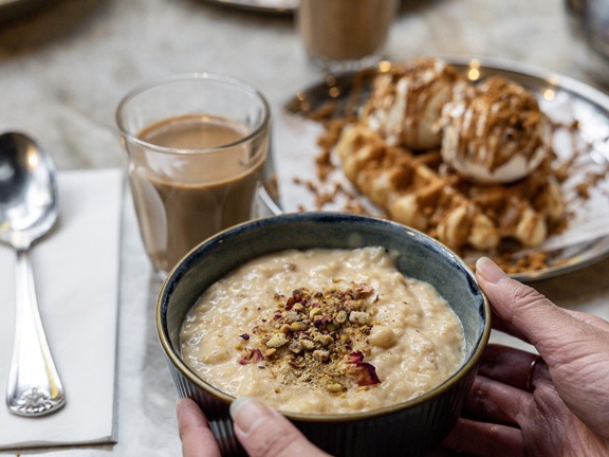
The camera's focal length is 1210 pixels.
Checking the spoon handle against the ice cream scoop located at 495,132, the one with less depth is the spoon handle.
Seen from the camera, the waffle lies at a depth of 681 mm.
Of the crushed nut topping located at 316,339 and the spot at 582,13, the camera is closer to the crushed nut topping located at 316,339.
